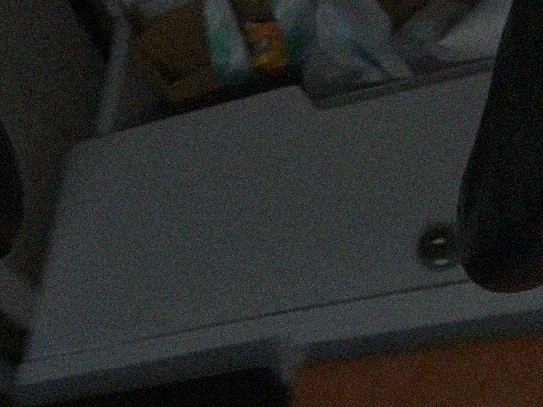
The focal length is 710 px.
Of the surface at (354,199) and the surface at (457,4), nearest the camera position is the surface at (354,199).
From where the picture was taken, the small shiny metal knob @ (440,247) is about 0.317 meters away.
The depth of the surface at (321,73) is 0.435 meters.
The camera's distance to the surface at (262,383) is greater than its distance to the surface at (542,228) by 0.218 meters.
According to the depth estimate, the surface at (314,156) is 0.379 meters from the camera.
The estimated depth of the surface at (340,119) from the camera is 0.391 meters.
